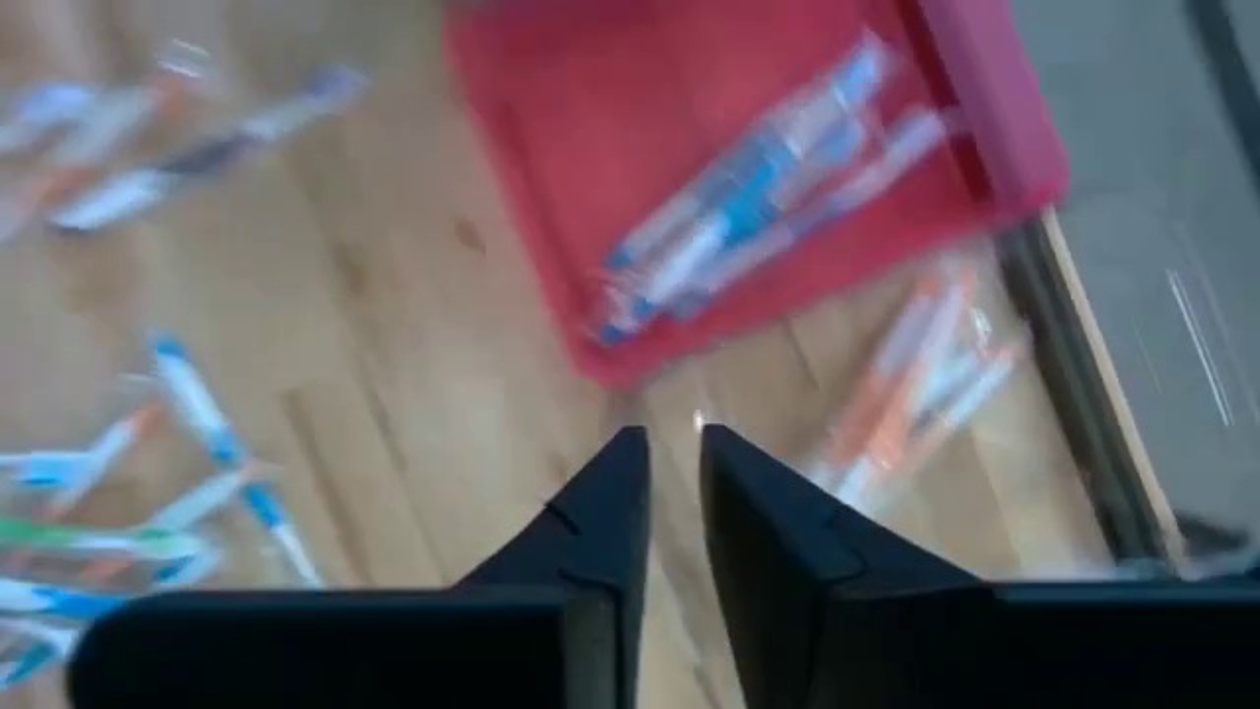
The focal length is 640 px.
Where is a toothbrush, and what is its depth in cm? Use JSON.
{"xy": [138, 190], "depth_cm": 33.9}
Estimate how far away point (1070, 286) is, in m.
0.34
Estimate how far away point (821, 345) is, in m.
0.36
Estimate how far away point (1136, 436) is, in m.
0.35
